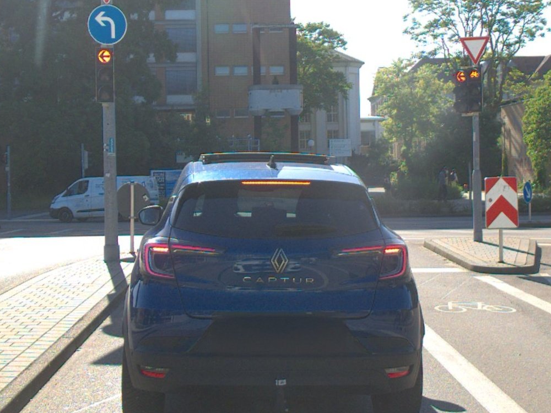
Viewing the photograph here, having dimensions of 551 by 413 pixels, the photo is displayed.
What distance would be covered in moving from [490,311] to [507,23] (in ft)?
190

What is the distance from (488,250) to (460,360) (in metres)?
8.20

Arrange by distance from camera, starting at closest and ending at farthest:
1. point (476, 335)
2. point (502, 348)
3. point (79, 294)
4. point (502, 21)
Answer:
point (502, 348), point (476, 335), point (79, 294), point (502, 21)

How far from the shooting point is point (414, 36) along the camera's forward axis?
71.0 m

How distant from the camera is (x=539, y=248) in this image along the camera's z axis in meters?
15.9

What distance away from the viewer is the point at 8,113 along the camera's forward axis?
162 feet

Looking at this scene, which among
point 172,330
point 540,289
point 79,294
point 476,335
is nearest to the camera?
point 172,330

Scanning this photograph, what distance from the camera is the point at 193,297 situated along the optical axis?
4.87 metres

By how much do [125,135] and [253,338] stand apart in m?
49.5

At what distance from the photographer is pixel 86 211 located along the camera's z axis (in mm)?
39499

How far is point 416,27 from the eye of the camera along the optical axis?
229 ft

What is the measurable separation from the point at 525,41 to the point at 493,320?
6069cm

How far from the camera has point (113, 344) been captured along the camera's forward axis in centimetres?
779

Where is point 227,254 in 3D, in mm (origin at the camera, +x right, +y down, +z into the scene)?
(-259, 247, 4797)

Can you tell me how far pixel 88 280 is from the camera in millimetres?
11371

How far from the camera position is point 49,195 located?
56.2 meters

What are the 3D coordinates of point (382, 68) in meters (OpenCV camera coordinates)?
(9.39, -11.61, 78.20)

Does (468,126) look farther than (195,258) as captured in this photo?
Yes

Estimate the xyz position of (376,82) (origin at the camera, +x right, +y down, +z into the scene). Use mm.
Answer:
(9076, -10566, 79555)

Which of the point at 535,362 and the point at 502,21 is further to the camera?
the point at 502,21

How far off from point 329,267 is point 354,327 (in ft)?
1.10

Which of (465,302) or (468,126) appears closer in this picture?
(465,302)

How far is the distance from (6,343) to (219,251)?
310 cm
